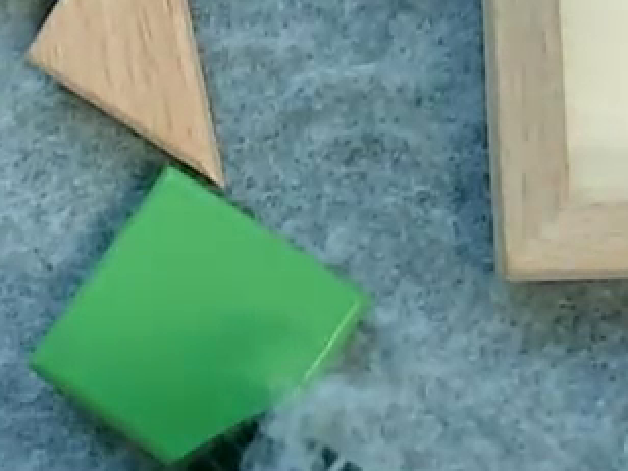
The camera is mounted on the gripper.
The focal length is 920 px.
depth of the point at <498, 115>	0.13 m
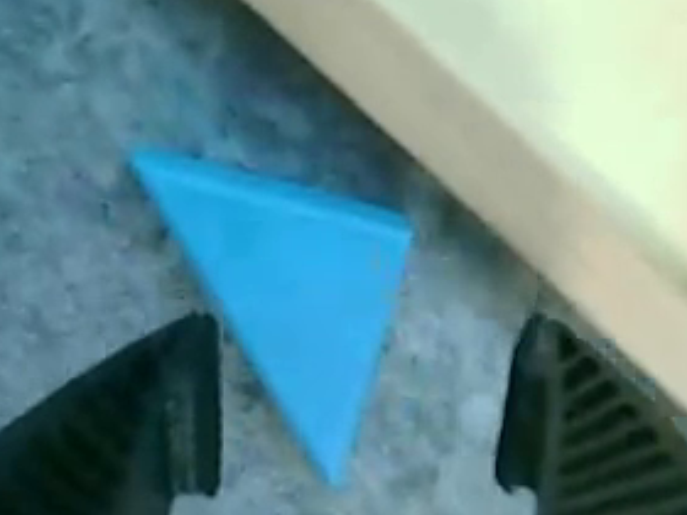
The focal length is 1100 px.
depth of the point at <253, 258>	0.13 m
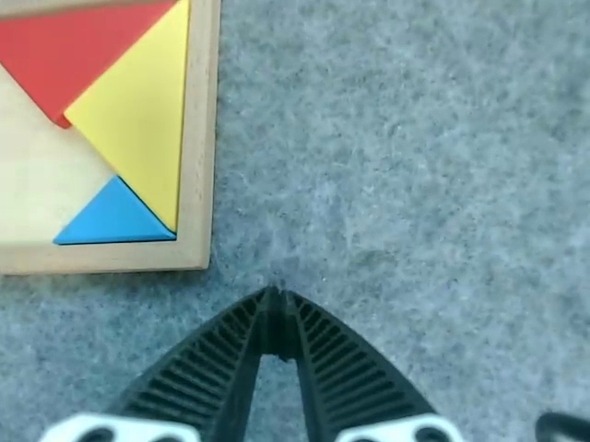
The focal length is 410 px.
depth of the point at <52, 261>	0.15 m
